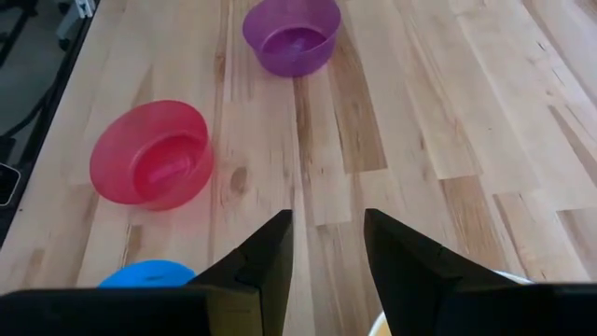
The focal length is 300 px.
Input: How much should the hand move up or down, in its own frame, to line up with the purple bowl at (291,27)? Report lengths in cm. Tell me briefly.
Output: About 9.4 centimeters up.
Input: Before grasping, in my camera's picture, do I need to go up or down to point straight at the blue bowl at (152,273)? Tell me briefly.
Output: Needs to go down.
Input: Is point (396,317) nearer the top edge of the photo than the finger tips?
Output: No.
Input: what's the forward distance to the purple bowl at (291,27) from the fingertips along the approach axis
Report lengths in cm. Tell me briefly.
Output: About 36.3 centimeters, forward only.
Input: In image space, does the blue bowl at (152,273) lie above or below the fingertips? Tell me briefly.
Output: The blue bowl at (152,273) appears below the fingertips in the image.
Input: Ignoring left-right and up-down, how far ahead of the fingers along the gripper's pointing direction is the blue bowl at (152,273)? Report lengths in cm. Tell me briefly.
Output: The blue bowl at (152,273): 10.2 centimeters.
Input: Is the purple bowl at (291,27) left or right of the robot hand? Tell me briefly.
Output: Left for the purple bowl at (291,27).
